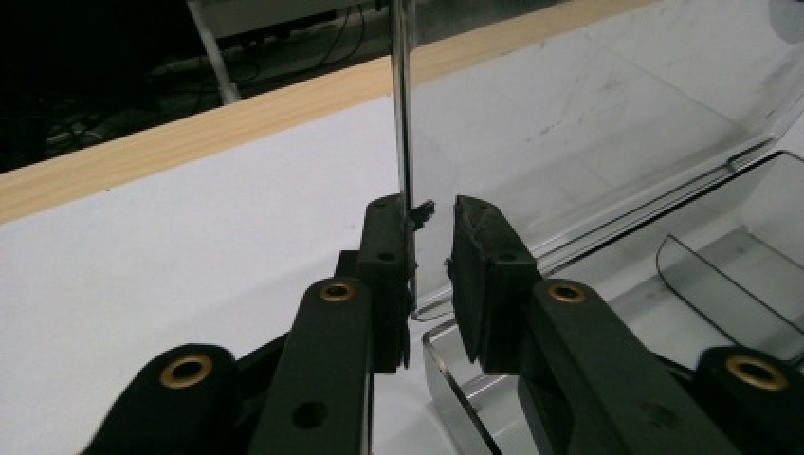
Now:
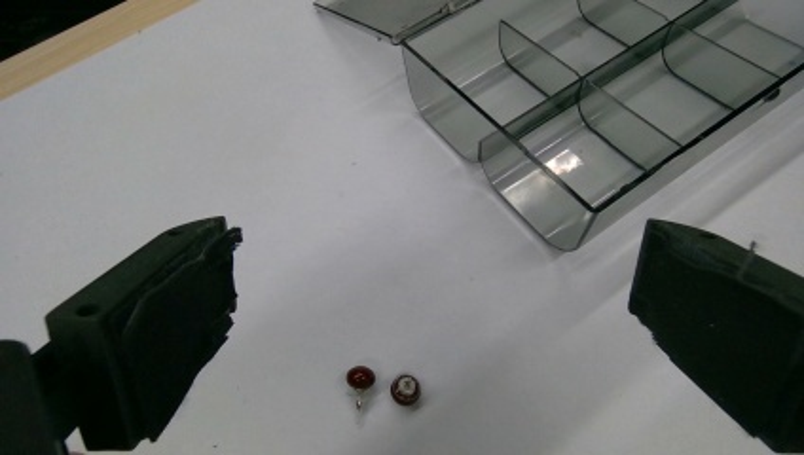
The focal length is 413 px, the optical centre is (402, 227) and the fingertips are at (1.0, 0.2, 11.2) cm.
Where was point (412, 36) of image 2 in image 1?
[434, 331]
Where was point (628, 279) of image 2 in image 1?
out of view
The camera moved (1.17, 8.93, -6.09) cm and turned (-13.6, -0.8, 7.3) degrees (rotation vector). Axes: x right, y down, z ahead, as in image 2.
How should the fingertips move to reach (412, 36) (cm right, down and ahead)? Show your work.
Same point in image 1: (434, 331)
Lens distortion: small
With the camera's turn undone = (434, 331) rotated by (13.6, 0.8, -7.3) degrees = (445, 226)
Disparity in y = 226 - 36 = 190 px
Pixels from centre = 226 - 227 = -1 px
Depth = (focal length × move down - pixels from centre × move ahead) / disparity = (413 × 8.93 - (-1) × (-6.09)) / 190 = (3688.09 - 6.09) / 190 = 3682 / 190 = 19.4 cm
Right of the camera = (x - centre x) × depth / focal length = (412 - 402) × 19.4 / 413 = 0.5 cm
Down from the camera = (y - centre y) × depth / focal length = (36 - 227) × 19.4 / 413 = -9.0 cm
Offset = (right, down, depth) - fingertips = (0.5, -9.0, 19.4) - (1.0, 0.2, 11.2) = (-0.5, -9.2, 8.2) cm
Between the fingers? no
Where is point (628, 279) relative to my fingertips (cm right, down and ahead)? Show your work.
Same point in image 1: out of view, so can't triangulate
Depth by eye ≈ 17.3 cm
Right of the camera = (x - centre x) × depth / focal length = (628 - 402) × 17.3 / 413 = 9.5 cm
Down from the camera = (y - centre y) × depth / focal length = (279 - 227) × 17.3 / 413 = 2.2 cm
Offset = (right, down, depth) - fingertips = (9.5, 2.2, 17.3) - (1.0, 0.2, 11.2) = (8.5, 2.0, 6.1) cm
Between the fingers? no
